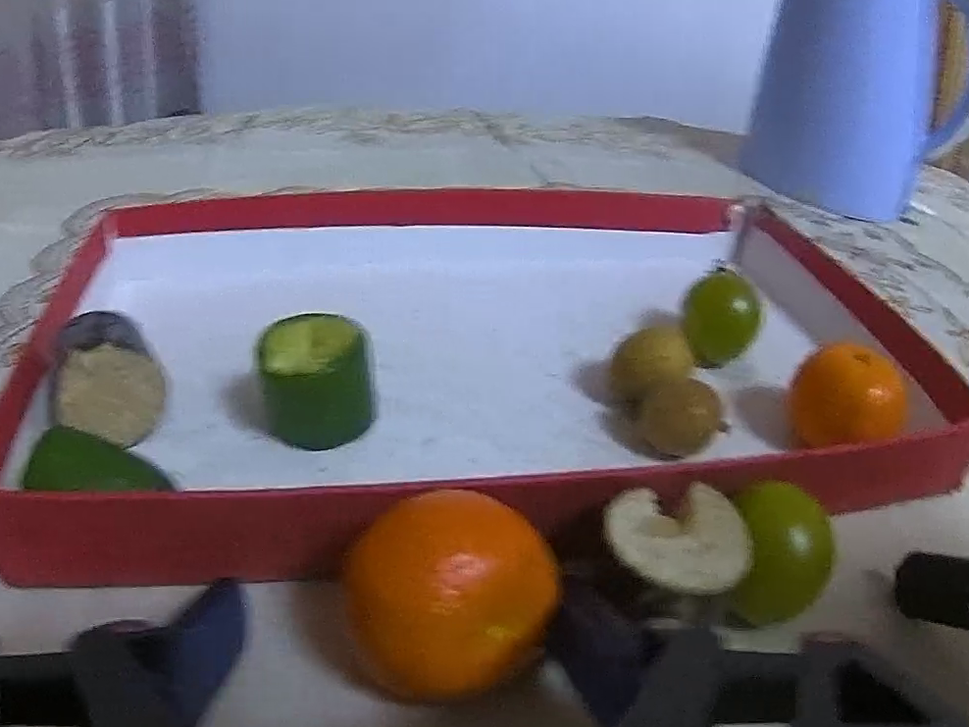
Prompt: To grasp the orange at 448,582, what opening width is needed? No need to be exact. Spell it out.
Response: Forty-two millimetres.

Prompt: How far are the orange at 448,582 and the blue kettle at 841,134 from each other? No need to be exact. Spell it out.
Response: Five hundred twelve millimetres.

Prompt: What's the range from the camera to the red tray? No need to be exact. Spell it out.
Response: One hundred sixty millimetres.

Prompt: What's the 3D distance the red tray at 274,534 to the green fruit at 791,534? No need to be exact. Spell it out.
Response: One hundred twenty-one millimetres.

